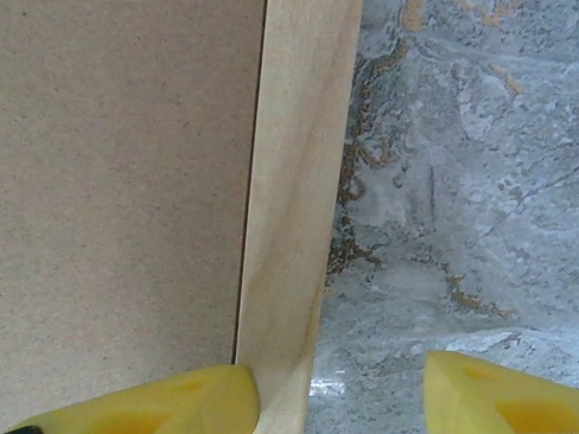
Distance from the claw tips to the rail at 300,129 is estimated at 4.9 centimeters.
